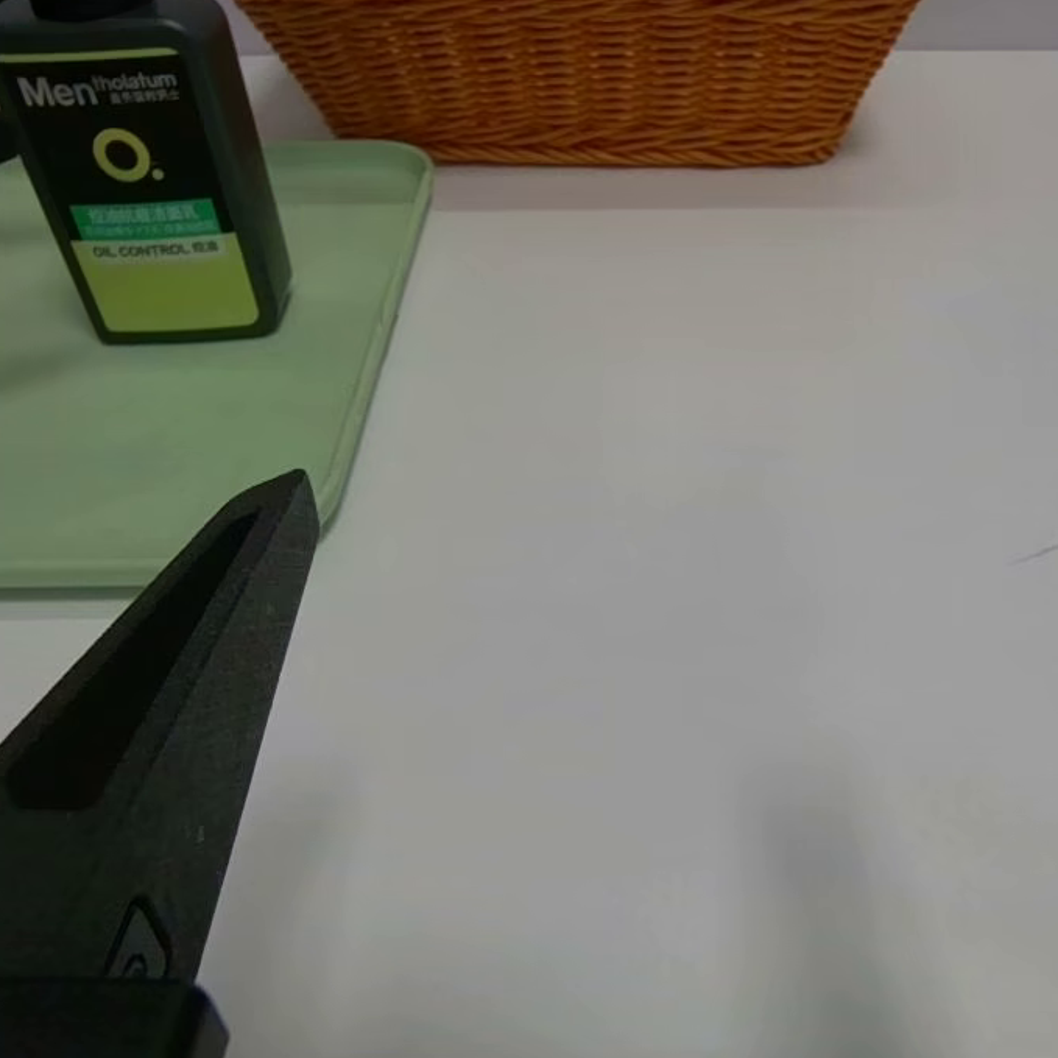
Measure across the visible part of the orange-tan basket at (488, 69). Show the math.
Real size ≈ 24.0 cm
Edges: (292, 72), (874, 72)
Size in pixels = 874 − 292 = 582 px
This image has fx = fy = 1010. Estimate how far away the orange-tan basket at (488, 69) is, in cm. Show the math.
Depth = focal length × real size / size in pixels = 1010 × 24.0 / 582 = 41.6 cm
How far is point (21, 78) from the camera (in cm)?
27.8
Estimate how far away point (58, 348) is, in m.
0.34
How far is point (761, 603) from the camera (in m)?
0.26
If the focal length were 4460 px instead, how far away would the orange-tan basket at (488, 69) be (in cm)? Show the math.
Depth = focal length × real size / size in pixels = 4460 × 24.0 / 582 = 183.9 cm
